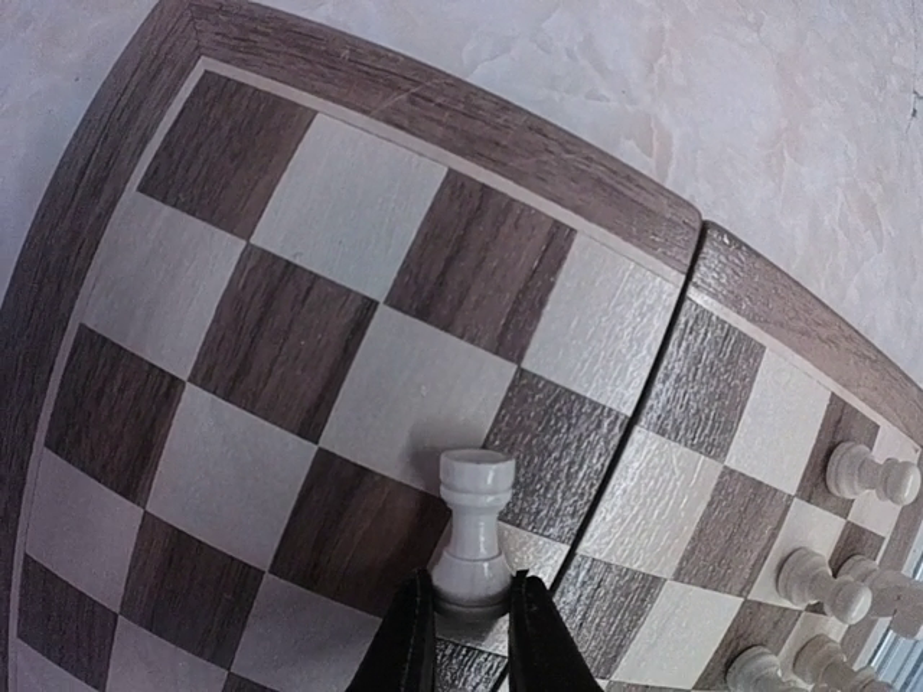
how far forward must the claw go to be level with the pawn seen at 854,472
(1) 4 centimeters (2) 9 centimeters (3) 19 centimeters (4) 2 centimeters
4
